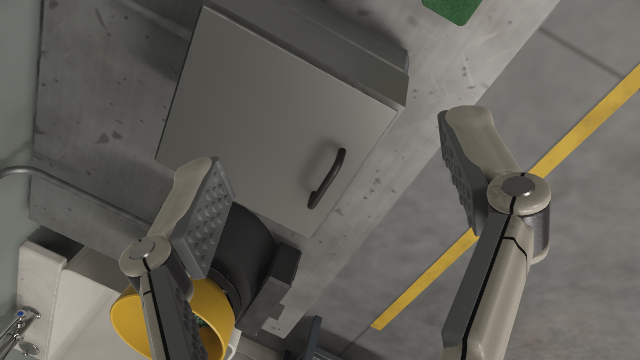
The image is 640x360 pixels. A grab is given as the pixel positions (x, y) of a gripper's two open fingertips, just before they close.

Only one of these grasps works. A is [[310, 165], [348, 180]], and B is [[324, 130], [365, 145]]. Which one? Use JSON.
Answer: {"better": "A", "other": "misses"}

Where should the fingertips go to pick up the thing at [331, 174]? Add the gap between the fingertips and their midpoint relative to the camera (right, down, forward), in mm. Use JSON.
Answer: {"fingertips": [[316, 169], [339, 181]], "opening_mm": 32, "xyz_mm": [10, -6, 584]}

